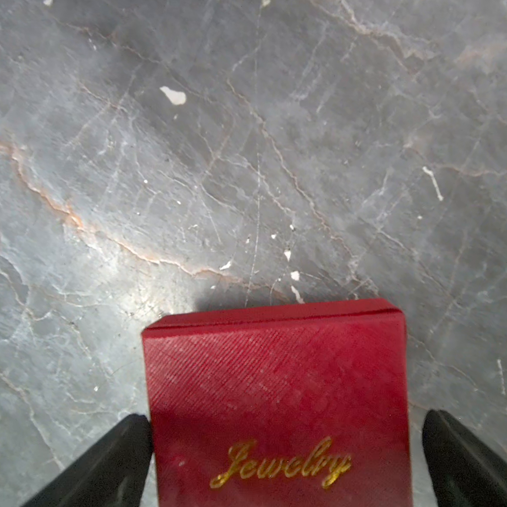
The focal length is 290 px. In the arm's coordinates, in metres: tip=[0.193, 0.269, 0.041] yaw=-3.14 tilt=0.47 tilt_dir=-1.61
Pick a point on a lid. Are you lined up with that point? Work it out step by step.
Lid: at (274, 363)
Spot straight below the gripper: (289, 426)
Gap right in the image ≈ -0.005 m
Gap up in the image ≈ 0.020 m
Image right, in the arm's axes = (cos(yaw), sin(yaw)) = (cos(-3.14), sin(-3.14)) = (-1.000, -0.002)
Image up, in the arm's axes = (-sin(yaw), cos(yaw)) = (0.002, -1.000)
Move = gap right * image right + gap up * image up = -0.005 * (-1.000, -0.002) + 0.020 * (0.002, -1.000) = (0.005, -0.020) m
Target = tip + move = (0.193, 0.269) + (0.005, -0.020) = (0.198, 0.249) m
Length of the move = sqrt(0.005^2 + (-0.020)^2) = 0.021 m
Lined up (within 0.02 m)? 0.021 >= 0.02, so no
